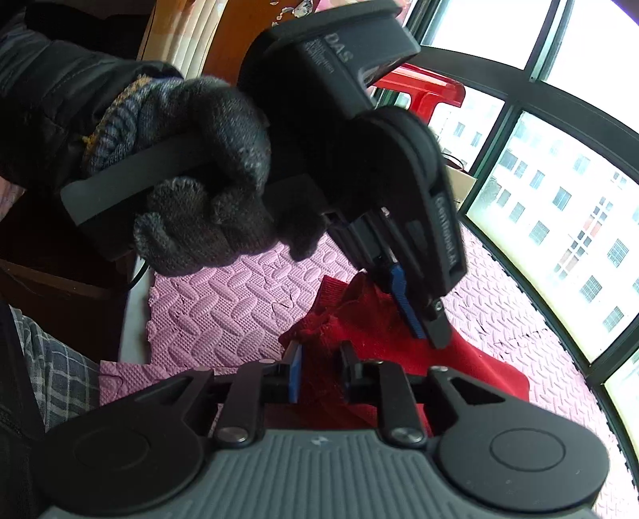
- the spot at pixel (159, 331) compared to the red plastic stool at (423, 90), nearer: the spot at pixel (159, 331)
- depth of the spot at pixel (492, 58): 657 millimetres
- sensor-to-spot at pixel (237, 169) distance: 99 millimetres
